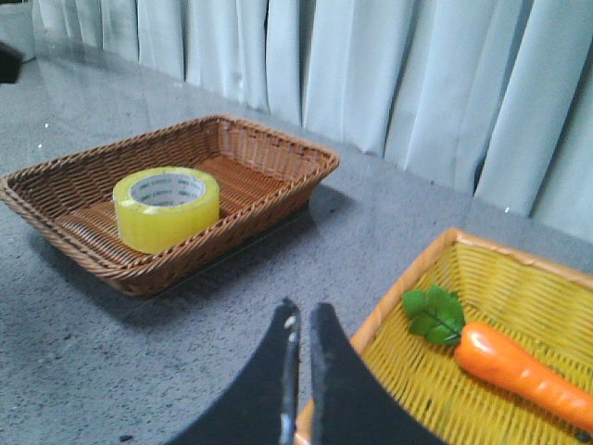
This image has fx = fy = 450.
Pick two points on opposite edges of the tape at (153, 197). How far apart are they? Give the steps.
True size ≈ 10.6 cm
Opposite edges: (115, 216), (219, 201)
Size in pixels = sqrt((219 - 115)^2 + (216 - 201)^2) = 105 px
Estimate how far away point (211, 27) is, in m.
0.917
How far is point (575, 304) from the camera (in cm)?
40.5
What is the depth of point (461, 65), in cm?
59.0
